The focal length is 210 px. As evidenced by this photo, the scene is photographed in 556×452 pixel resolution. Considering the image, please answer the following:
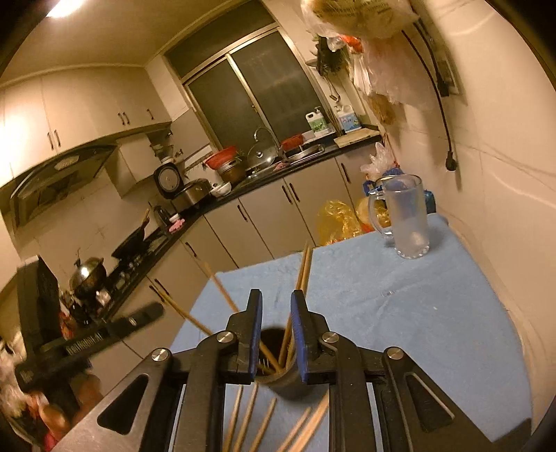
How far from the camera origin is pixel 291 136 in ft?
5.828

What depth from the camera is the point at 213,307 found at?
53.5 centimetres

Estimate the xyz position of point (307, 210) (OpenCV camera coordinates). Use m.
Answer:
(0.229, -0.205, 1.456)

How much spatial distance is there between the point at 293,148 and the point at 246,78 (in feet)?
2.705

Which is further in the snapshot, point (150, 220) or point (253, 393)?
point (150, 220)

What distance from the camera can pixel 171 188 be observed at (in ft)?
5.419

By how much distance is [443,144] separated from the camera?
425mm

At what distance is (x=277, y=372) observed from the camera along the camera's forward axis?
206 mm

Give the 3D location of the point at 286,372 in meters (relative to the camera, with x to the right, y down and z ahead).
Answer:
(0.015, 0.151, 0.210)

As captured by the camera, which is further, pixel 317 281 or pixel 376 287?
pixel 317 281

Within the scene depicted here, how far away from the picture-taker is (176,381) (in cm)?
6.1

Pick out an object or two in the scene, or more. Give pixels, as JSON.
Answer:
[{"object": "frosted glass mug", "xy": [405, 216]}]

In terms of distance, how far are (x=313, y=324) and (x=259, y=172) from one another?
69.54 inches

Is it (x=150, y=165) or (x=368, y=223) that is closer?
(x=368, y=223)

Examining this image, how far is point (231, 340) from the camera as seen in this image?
77 millimetres

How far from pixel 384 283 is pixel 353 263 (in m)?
0.098

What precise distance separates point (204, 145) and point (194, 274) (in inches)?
48.93

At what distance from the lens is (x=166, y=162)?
169.5cm
